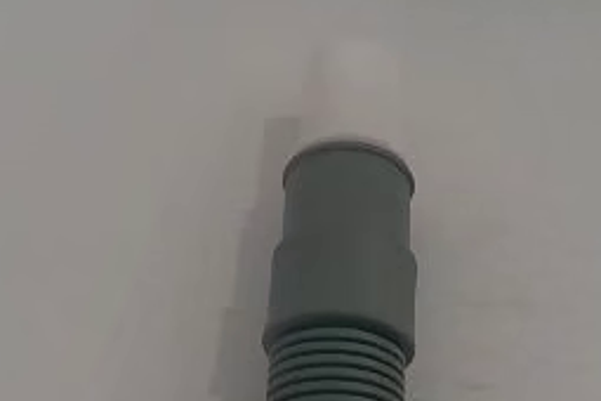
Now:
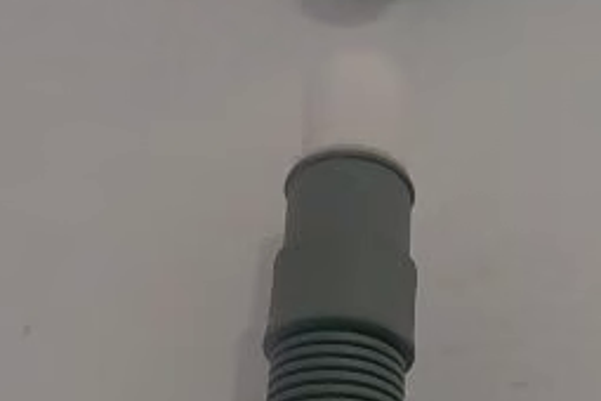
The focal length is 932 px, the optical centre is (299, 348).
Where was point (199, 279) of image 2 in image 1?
[187, 214]
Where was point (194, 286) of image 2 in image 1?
[180, 221]
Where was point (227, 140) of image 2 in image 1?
[248, 56]
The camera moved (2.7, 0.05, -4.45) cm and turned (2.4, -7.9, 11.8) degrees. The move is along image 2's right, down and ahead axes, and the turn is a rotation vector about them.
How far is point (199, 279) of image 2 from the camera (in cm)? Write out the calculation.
In image 1: (187, 214)
Lens distortion: small
Corrected for the turn = (187, 214) rotated by (-2.4, 7.9, -11.8) degrees = (295, 267)
Disparity in x = 295 - 199 = 96 px
Pixels from centre = 295 - 299 = -4 px
Depth = (focal length · move right - pixels from centre · move ahead) / disparity = (932 · 2.7 - (-4) · (-4.45)) / 96 = (2516.4 - 17.8) / 96 = 2498.6 / 96 = 26.0 cm
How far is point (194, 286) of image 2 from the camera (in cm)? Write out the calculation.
In image 1: (180, 221)
Lens distortion: small
Corrected for the turn = (180, 221) rotated by (-2.4, 7.9, -11.8) degrees = (289, 275)
Disparity in x = 289 - 194 = 95 px
Pixels from centre = 289 - 299 = -10 px
Depth = (focal length · move right - pixels from centre · move ahead) / disparity = (932 · 2.7 - (-10) · (-4.45)) / 95 = (2516.4 - 44.5) / 95 = 2471.9 / 95 = 26.0 cm
